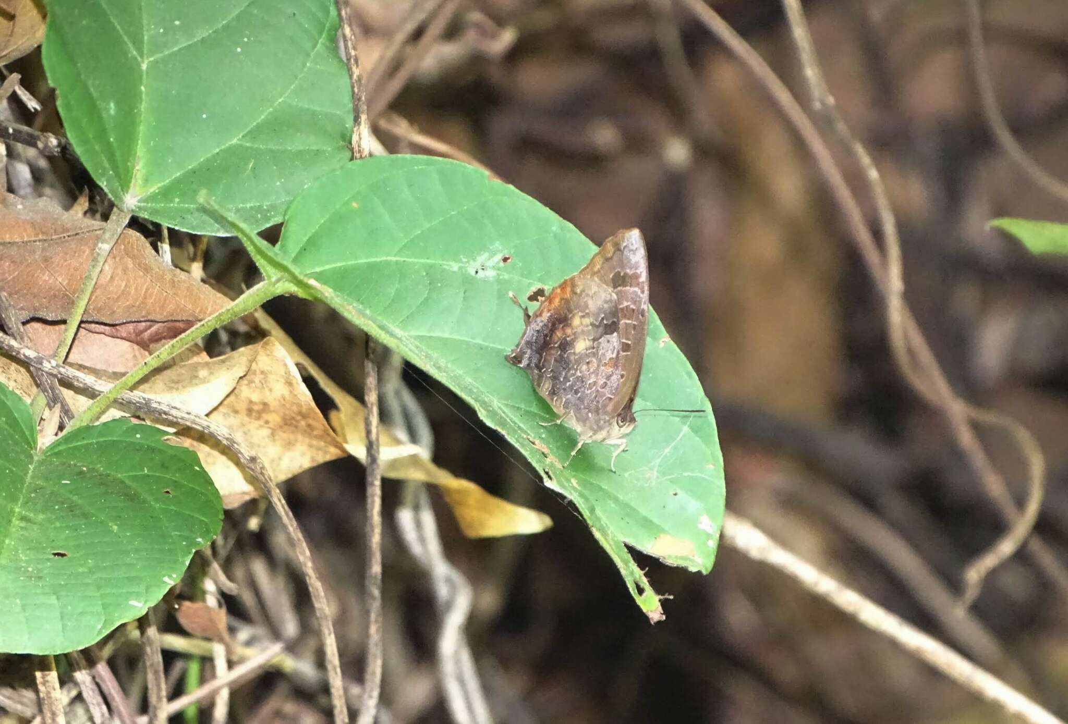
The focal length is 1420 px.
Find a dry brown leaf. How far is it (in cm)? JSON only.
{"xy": [413, 461], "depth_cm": 22.4}
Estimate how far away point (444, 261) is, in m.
0.190
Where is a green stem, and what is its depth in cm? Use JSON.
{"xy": [85, 290], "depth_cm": 18.7}
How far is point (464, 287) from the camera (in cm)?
19.0
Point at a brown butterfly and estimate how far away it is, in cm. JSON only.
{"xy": [591, 342], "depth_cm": 21.8}
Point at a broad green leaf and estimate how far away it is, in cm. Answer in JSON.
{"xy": [468, 326], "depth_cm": 19.0}
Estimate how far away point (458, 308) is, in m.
0.189
